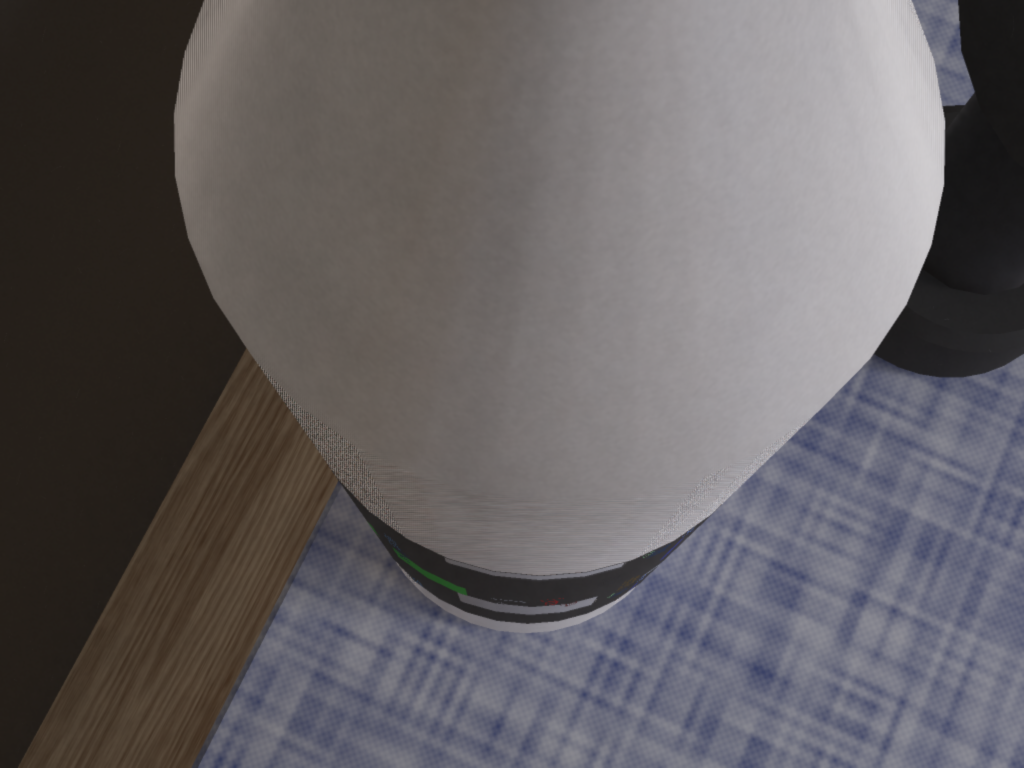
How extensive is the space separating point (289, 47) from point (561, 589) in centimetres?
14.4

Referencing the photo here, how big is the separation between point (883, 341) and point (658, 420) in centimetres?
25.6

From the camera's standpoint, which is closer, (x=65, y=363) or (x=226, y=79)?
(x=226, y=79)

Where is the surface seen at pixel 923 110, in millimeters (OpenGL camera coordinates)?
(43, 29, -137)

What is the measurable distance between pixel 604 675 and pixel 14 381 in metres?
0.428

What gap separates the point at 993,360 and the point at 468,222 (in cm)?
28.6

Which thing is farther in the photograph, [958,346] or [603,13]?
[958,346]

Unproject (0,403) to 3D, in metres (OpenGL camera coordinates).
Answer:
(-0.262, -0.010, -0.668)

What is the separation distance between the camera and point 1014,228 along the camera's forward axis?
30.9cm

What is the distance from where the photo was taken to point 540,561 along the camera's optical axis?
194mm

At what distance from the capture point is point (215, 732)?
0.356 meters

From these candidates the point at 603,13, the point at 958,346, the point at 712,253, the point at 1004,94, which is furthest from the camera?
the point at 958,346

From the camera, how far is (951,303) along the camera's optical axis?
351 mm

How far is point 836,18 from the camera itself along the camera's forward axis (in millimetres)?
109

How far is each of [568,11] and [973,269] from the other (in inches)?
10.56

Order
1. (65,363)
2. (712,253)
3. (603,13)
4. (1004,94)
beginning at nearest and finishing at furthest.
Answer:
(603,13) < (712,253) < (1004,94) < (65,363)

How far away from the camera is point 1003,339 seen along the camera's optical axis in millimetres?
350

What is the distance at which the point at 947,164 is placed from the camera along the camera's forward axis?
12.57 inches

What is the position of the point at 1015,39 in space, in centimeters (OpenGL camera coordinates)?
(9.7, 6.7, -25.1)

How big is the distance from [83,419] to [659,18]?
732 mm

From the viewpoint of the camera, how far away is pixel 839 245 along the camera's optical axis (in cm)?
12.5

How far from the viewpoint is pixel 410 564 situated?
27.2 cm

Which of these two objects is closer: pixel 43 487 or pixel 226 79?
pixel 226 79
